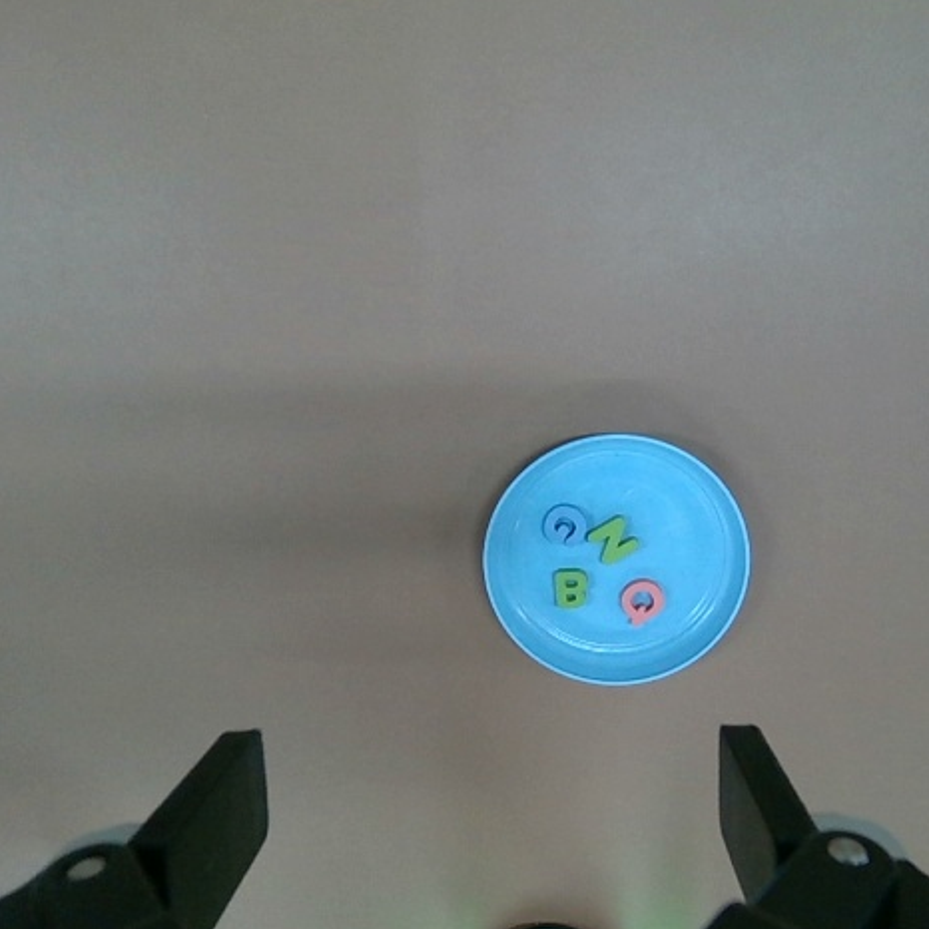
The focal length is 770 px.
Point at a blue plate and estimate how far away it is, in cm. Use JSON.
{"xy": [615, 541], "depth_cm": 58.5}
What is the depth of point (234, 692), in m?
0.64
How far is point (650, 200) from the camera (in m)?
0.54
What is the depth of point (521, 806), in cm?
64.9
